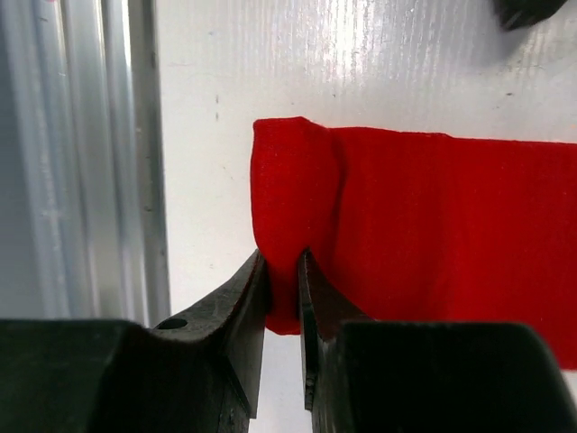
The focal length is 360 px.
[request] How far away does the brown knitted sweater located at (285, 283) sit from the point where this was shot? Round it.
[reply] Brown knitted sweater not visible
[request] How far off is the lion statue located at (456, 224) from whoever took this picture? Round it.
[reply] Lion statue not found
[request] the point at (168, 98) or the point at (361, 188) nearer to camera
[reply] The point at (361, 188)
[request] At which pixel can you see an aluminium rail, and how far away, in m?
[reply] (99, 153), 0.20 m
